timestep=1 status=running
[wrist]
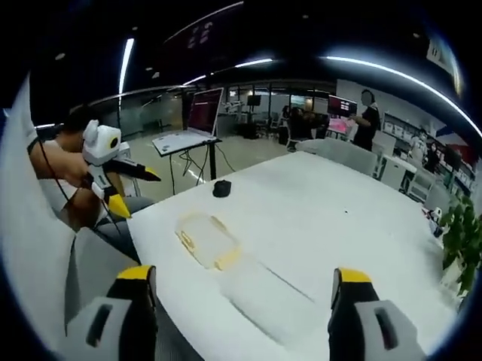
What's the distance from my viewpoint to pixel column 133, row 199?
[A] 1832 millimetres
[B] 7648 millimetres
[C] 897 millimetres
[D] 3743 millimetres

[C] 897 millimetres

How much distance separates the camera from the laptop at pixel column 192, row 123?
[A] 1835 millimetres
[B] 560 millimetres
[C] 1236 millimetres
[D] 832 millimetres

[D] 832 millimetres

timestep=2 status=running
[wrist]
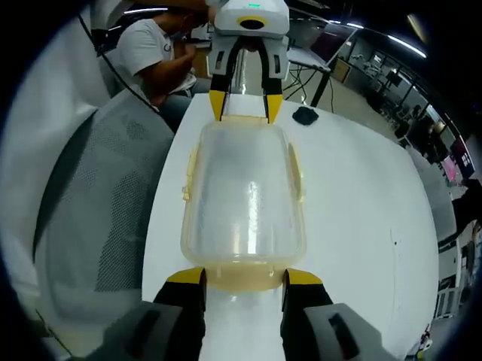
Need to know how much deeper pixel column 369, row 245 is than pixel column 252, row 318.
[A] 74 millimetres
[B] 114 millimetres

[A] 74 millimetres

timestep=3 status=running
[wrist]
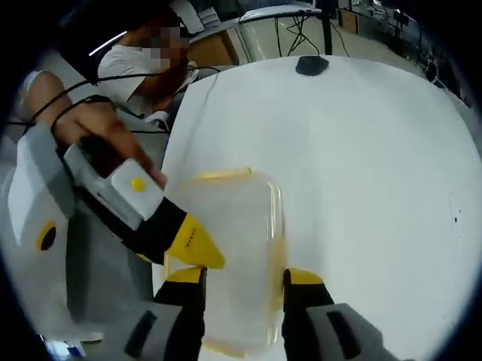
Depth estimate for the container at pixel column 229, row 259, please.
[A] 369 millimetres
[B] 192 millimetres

[B] 192 millimetres

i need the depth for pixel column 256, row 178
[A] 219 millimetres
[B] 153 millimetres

[A] 219 millimetres

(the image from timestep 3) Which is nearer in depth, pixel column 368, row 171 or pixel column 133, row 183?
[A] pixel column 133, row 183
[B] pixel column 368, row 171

[A] pixel column 133, row 183

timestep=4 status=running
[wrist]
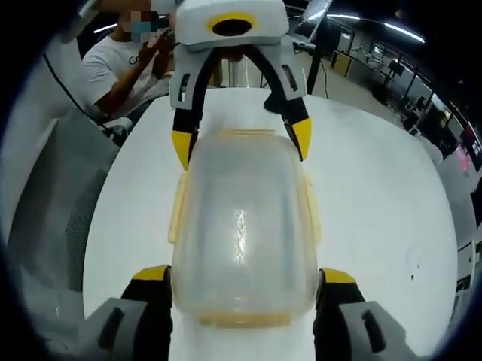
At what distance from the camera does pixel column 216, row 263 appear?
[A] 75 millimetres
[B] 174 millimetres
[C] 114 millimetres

[C] 114 millimetres

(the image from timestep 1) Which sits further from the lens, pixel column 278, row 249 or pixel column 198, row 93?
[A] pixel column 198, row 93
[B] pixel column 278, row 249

[A] pixel column 198, row 93

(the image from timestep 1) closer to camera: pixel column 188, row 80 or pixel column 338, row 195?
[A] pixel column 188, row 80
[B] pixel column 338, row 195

[B] pixel column 338, row 195

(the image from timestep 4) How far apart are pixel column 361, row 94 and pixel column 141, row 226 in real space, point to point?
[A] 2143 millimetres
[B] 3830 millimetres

[B] 3830 millimetres

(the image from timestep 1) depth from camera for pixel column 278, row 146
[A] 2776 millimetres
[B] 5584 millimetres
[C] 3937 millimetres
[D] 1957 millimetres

[C] 3937 millimetres

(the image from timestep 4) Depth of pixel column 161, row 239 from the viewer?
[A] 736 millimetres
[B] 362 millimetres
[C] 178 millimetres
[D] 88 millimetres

[C] 178 millimetres

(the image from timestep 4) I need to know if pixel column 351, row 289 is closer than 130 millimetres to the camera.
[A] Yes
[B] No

[A] Yes

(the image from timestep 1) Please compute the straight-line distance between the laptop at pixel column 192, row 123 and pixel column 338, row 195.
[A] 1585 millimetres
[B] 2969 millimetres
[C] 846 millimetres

[C] 846 millimetres

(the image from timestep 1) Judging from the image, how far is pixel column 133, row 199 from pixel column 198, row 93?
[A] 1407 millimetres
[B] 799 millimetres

[B] 799 millimetres

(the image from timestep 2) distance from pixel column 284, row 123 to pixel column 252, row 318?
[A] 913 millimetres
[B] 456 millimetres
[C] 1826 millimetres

[B] 456 millimetres

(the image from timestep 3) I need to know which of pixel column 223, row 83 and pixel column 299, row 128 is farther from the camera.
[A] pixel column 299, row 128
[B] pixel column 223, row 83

[B] pixel column 223, row 83

